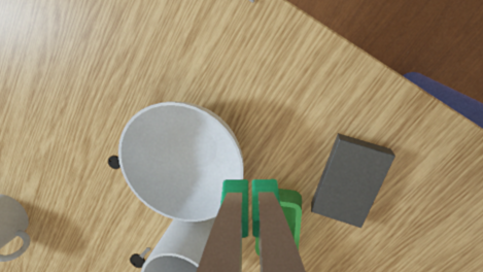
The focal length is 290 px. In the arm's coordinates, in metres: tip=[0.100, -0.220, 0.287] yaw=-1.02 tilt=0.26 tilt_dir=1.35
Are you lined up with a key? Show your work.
Key: pixel (113, 162)
Going straight down, the gripper lands at: (291, 62)
Offset right in the image ≈ -0.258 m
Offset up in the image ≈ -0.151 m
Image right, in the arm's axes = (cos(yaw), sin(yaw)) = (cos(-1.02), sin(-1.02)) = (0.523, -0.852)
Image up, in the arm's axes = (-sin(yaw), cos(yaw)) = (0.852, 0.523)
Move = offset right * image right + offset up * image up = -0.258 * (0.523, -0.852) + (-0.151) * (0.852, 0.523) = (-0.264, 0.141) m
New position = tip + move = (0.100, -0.220) + (-0.264, 0.141) = (-0.164, -0.079) m
Length of the move = sqrt((-0.264)^2 + 0.141^2) = 0.299 m
Lined up (within 0.02 m)? 0.299 >= 0.02, so no
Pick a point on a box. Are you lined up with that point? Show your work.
Box: pixel (351, 179)
Going straight down, the gripper lands at: (291, 62)
Offset right in the image ≈ 0.078 m
Offset up in the image ≈ -0.138 m
Image right, in the arm's axes = (cos(yaw), sin(yaw)) = (cos(-1.02), sin(-1.02)) = (0.523, -0.852)
Image up, in the arm's axes = (-sin(yaw), cos(yaw)) = (0.852, 0.523)
Move = offset right * image right + offset up * image up = 0.078 * (0.523, -0.852) + (-0.138) * (0.852, 0.523) = (-0.077, -0.139) m
New position = tip + move = (0.100, -0.220) + (-0.077, -0.139) = (0.023, -0.359) m
Length of the move = sqrt((-0.077)^2 + (-0.139)^2) = 0.159 m
Lined up (within 0.02 m)? 0.159 >= 0.02, so no
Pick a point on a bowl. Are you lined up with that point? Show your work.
Bowl: pixel (179, 159)
Going straight down, the gripper lands at: (291, 62)
Offset right in the image ≈ -0.153 m
Offset up in the image ≈ -0.138 m
Image right, in the arm's axes = (cos(yaw), sin(yaw)) = (cos(-1.02), sin(-1.02)) = (0.523, -0.852)
Image up, in the arm's axes = (-sin(yaw), cos(yaw)) = (0.852, 0.523)
Move = offset right * image right + offset up * image up = -0.153 * (0.523, -0.852) + (-0.138) * (0.852, 0.523) = (-0.198, 0.058) m
New position = tip + move = (0.100, -0.220) + (-0.198, 0.058) = (-0.098, -0.162) m
Length of the move = sqrt((-0.198)^2 + 0.058^2) = 0.206 m
Lined up (within 0.02 m)? 0.206 >= 0.02, so no
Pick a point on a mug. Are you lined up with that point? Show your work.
Mug: pixel (175, 271)
Going straight down, the gripper lands at: (291, 62)
Offset right in the image ≈ -0.146 m
Offset up in the image ≈ -0.279 m
Image right, in the arm's axes = (cos(yaw), sin(yaw)) = (cos(-1.02), sin(-1.02)) = (0.523, -0.852)
Image up, in the arm's axes = (-sin(yaw), cos(yaw)) = (0.852, 0.523)
Move = offset right * image right + offset up * image up = -0.146 * (0.523, -0.852) + (-0.279) * (0.852, 0.523) = (-0.314, -0.022) m
New position = tip + move = (0.100, -0.220) + (-0.314, -0.022) = (-0.214, -0.242) m
Length of the move = sqrt((-0.314)^2 + (-0.022)^2) = 0.315 m
Lined up (within 0.02 m)? 0.315 >= 0.02, so no
